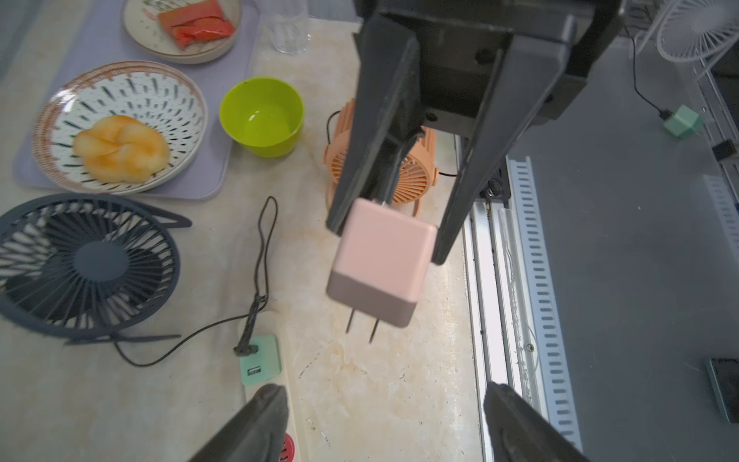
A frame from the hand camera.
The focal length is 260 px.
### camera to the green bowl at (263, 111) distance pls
Approx. 39.6 cm

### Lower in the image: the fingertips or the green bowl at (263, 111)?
The fingertips

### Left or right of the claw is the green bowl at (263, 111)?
Left

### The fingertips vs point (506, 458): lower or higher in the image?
Higher

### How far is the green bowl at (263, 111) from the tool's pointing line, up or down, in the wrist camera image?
7.6 cm up

